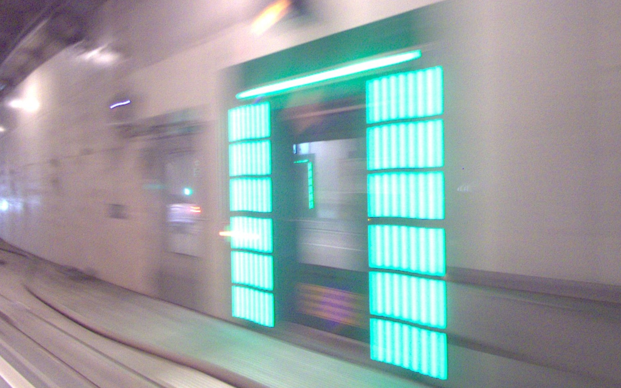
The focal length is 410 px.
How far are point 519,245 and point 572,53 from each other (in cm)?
111

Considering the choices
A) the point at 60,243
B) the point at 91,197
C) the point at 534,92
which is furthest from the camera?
the point at 60,243

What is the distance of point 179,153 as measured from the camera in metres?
4.79

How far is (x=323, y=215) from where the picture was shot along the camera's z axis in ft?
13.3

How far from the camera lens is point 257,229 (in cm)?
399

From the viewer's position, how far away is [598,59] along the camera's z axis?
7.92 feet

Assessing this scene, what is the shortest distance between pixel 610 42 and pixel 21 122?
11237mm

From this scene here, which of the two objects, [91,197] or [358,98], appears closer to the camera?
[358,98]

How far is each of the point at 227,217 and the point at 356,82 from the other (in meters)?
1.91

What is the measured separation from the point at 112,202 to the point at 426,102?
487 cm

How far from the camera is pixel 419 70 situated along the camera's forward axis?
119 inches

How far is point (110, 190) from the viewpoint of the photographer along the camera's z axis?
19.7ft

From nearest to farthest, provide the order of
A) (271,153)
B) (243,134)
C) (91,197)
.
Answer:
(271,153) → (243,134) → (91,197)

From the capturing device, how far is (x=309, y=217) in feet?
13.3

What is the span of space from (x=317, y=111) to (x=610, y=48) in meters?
2.16

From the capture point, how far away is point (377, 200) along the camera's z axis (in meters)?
3.65

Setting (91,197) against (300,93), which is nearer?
(300,93)

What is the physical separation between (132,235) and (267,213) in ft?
8.87

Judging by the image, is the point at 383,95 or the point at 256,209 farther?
the point at 256,209

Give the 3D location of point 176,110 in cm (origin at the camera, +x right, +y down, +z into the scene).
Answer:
(-151, -92, 452)

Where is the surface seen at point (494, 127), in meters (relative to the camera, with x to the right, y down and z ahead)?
(1.14, -0.41, 2.72)

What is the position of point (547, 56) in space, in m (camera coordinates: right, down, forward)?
(1.37, -0.78, 2.54)

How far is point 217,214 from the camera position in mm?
4392
